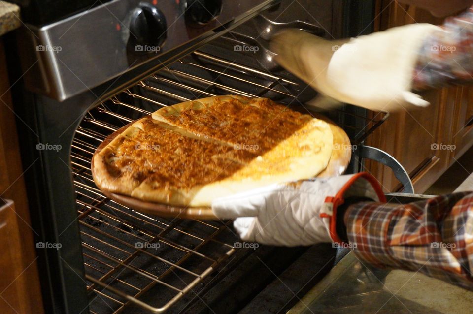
Measured across, the black oven knob seen at column 147, row 28 comes to 57 mm.
Between the golden brown crust and the white oven mitt seen at column 294, row 209, the lens is nearest to the white oven mitt.
Along the camera's viewing axis, the black oven knob seen at column 147, row 28 is 1044 mm out.
In the real world, the longest dimension of the golden brown crust is about 367 mm.
From the white oven mitt seen at column 294, row 209 to the golden brown crust seen at column 212, row 151 it is 257 mm.
